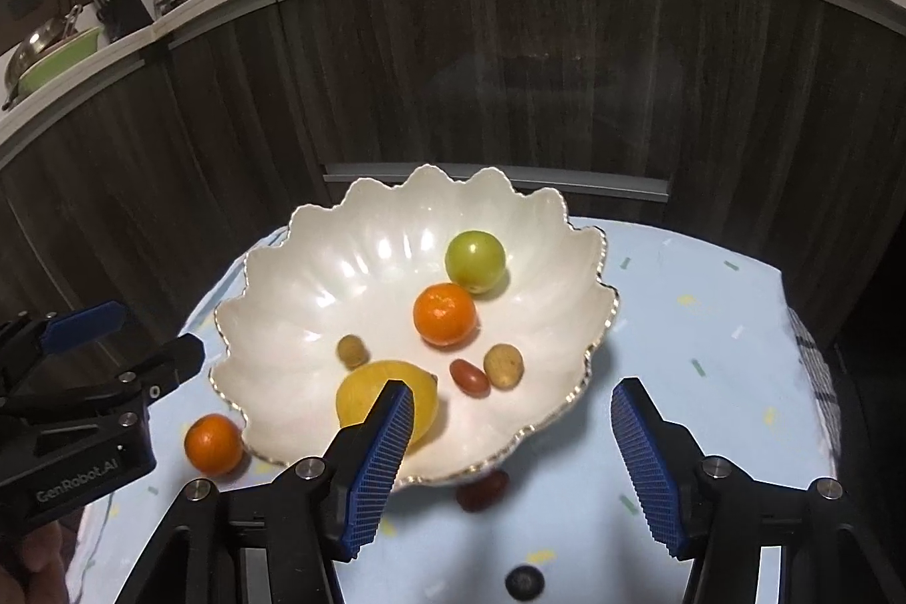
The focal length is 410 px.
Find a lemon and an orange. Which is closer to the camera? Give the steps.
Lemon: pixel (355, 395), depth ≈ 21.0 cm
Orange: pixel (444, 311), depth ≈ 27.8 cm
Depths: 21.0 < 27.8
Answer: lemon
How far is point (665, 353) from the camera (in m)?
0.285
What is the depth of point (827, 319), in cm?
62.5
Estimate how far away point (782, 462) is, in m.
0.204
